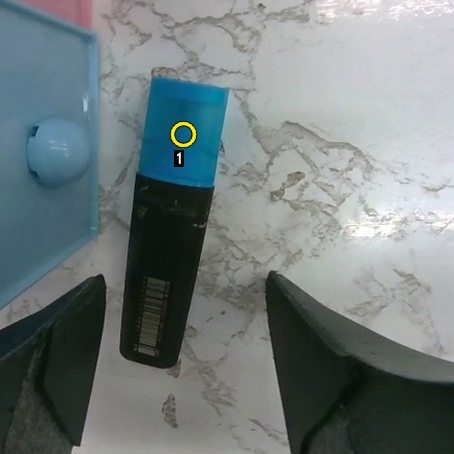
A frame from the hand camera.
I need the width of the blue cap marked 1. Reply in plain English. To grasp the blue cap marked 1, the gripper must open about 2.5 cm.
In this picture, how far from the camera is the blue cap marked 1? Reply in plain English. Judging by eye, the blue cap marked 1 is 13.1 cm from the camera.
